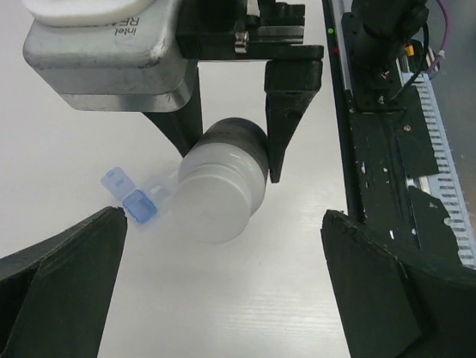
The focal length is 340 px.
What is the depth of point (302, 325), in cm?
36.9
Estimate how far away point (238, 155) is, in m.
0.178
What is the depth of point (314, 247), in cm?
40.6
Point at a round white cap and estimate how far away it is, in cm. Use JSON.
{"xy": [211, 199], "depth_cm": 16.2}
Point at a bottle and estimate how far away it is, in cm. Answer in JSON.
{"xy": [223, 174], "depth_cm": 16.0}
